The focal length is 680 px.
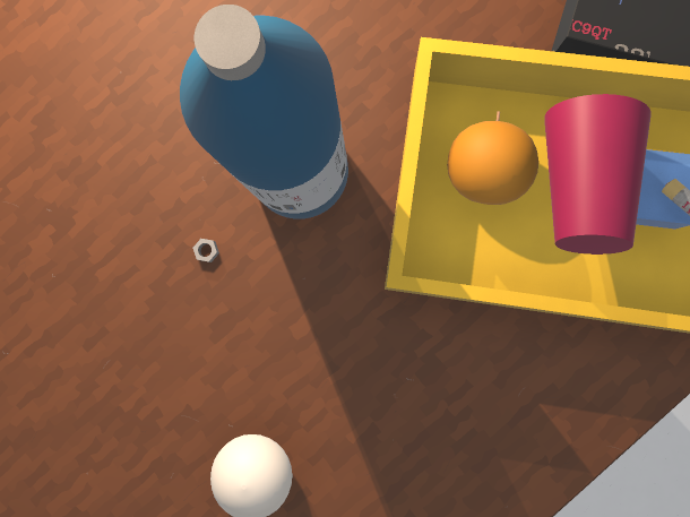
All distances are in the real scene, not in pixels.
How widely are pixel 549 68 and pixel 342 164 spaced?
18.2 centimetres

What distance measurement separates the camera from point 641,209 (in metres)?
0.560

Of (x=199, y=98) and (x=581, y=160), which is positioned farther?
(x=581, y=160)

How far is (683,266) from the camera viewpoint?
0.591 meters

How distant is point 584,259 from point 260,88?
0.371 meters

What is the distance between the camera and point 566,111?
0.509 m

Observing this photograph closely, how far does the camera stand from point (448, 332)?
0.597 meters

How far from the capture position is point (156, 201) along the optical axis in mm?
615

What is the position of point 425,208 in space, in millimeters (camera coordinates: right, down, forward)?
(71, -44, 602)

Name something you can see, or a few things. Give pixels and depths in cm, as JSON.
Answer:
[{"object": "cup", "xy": [596, 171], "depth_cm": 49.0}, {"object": "nut", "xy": [199, 247], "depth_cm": 60.3}, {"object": "bottle", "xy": [266, 110], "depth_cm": 34.2}, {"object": "ball", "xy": [251, 476], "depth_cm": 53.1}]

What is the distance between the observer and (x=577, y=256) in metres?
0.594

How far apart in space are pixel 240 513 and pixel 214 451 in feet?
0.249

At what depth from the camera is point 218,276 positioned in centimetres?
60.8

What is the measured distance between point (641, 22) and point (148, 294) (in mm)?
473

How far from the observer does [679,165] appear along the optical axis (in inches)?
22.11

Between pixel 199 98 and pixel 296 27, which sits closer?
pixel 199 98

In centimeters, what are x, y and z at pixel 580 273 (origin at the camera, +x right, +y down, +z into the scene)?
(20.2, 1.2, 59.3)
